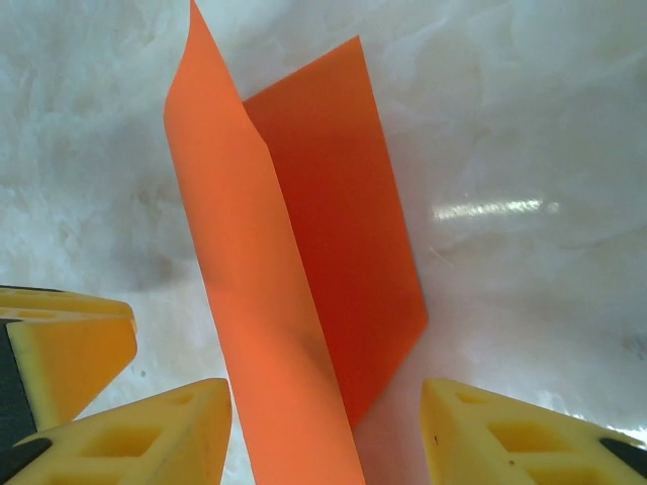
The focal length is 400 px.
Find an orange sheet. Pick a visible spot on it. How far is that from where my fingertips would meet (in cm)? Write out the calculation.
Where the fingertips would meet: at (326, 396), depth ≈ 9.3 cm
Orange sheet: at (315, 118), depth ≈ 14.1 cm
Ahead = object depth − fingertip depth = 14.1 − 9.3 = 4.8 cm
Right of the fingertips ≈ -0.3 cm
Down from the fingertips ≈ -8.1 cm
Total distance = √(ahead² + right² + down²) = √(4.8² + (-0.3)² + (-8.1)²) = 9.4 cm
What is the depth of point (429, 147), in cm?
12.1
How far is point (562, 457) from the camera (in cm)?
5.8
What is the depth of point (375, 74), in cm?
12.7
